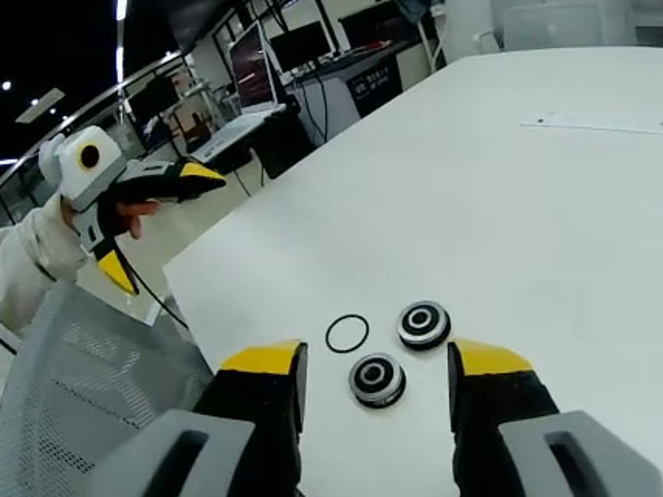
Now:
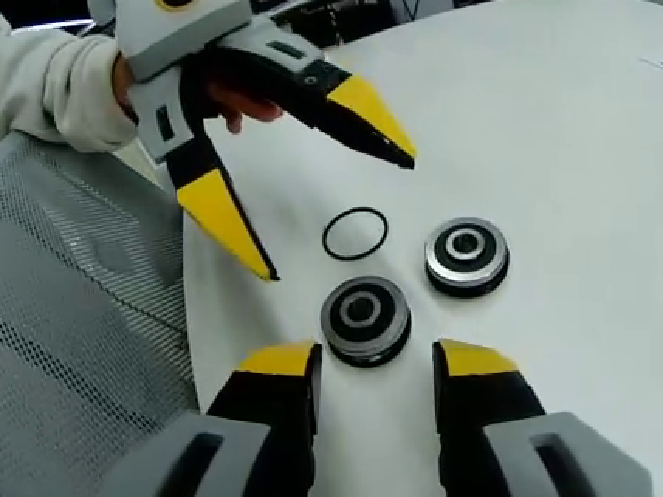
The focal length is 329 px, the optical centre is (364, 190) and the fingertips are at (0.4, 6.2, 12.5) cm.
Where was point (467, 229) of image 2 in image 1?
[418, 309]
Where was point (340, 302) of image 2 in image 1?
[358, 372]
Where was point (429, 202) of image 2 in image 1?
[384, 292]
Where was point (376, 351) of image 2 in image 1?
[388, 394]
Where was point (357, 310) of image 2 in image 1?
[370, 374]
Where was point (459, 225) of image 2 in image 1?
[412, 308]
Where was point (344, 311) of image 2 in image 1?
[363, 377]
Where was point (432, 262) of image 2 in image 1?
[404, 334]
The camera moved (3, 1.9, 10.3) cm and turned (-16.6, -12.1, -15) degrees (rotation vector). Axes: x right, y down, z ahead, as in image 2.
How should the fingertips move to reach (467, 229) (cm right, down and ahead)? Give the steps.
Same point in image 1: (418, 309)
Lens distortion: small
With the camera's turn undone = (418, 309) rotated by (16.6, 12.1, 15) degrees = (466, 231)
Shift in y = 231 - 229 = 2 px, too small to triangulate
Depth by eye ≈ 16.1 cm
Right of the camera ≈ 5.2 cm
Down from the camera ≈ 2.0 cm
Offset = (right, down, depth) - fingertips = (5.2, 2.0, 16.1) - (0.4, 6.2, 12.5) = (4.8, -4.2, 3.6) cm
Would closing now pinch that exact spot? no
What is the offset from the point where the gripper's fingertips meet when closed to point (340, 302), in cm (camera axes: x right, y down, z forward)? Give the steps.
Same point in image 1: (358, 372)
Lens distortion: too large to triangulate
Depth by eye ≈ 15.0 cm
Right of the camera ≈ -1.2 cm
Down from the camera ≈ 5.4 cm
Offset = (right, down, depth) - fingertips = (-1.2, 5.4, 15.0) - (0.4, 6.2, 12.5) = (-1.6, -0.8, 2.5) cm
Would closing now pinch that exact spot? no
